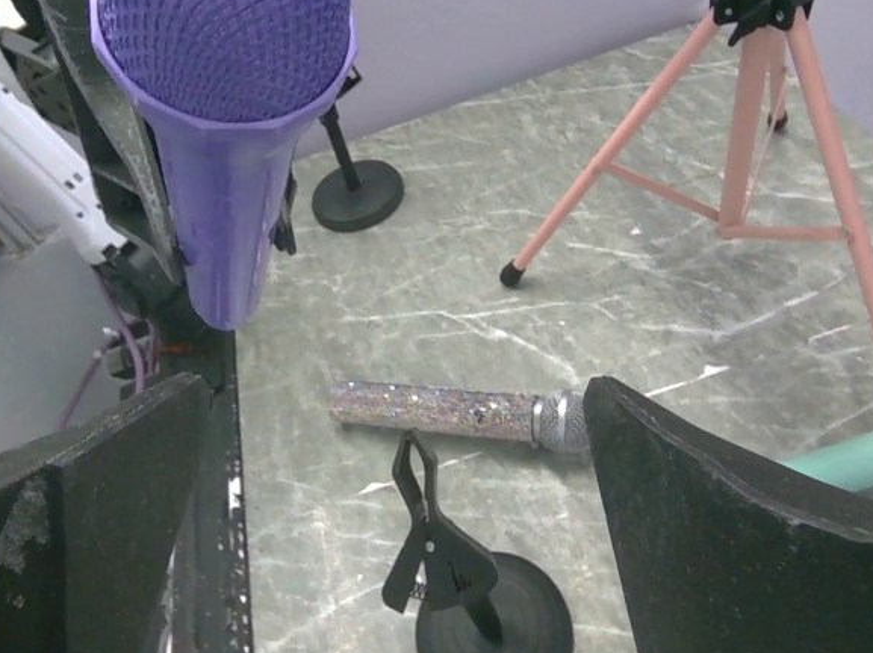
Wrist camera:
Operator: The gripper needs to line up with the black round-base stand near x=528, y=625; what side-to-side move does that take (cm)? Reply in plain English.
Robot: It's 8.1 cm right.
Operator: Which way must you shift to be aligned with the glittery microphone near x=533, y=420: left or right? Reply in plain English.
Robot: right
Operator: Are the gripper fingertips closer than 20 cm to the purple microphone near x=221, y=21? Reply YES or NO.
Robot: YES
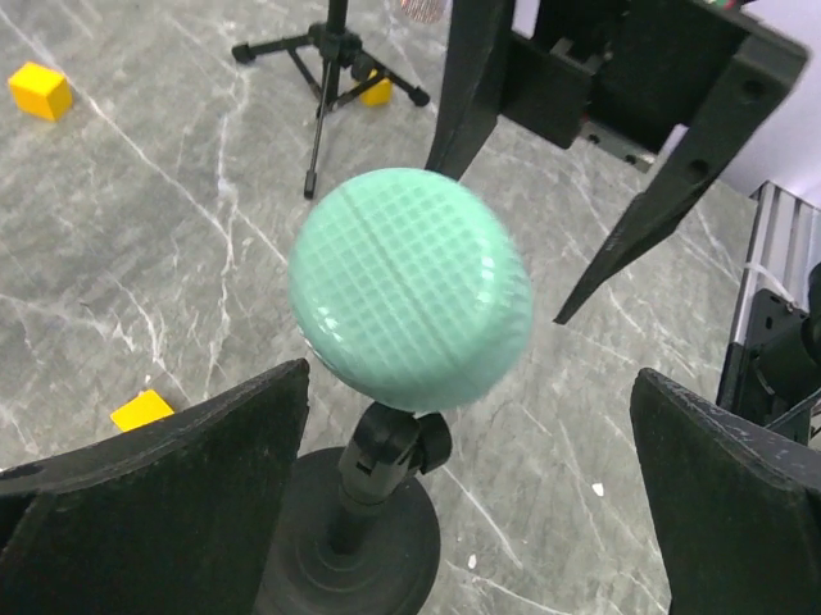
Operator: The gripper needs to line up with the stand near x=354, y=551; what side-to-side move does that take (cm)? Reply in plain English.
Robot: It's 7.0 cm left.
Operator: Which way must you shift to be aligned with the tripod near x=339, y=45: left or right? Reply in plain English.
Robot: left
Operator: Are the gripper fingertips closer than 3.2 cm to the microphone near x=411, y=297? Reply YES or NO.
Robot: NO
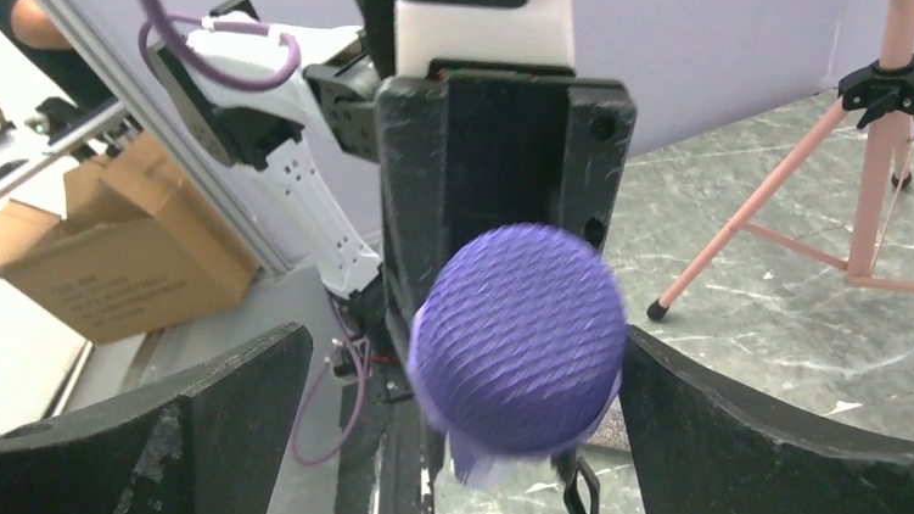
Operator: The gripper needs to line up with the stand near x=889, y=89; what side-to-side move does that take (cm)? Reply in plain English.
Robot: It's 30.8 cm right.
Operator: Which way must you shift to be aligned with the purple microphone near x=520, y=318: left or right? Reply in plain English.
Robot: right
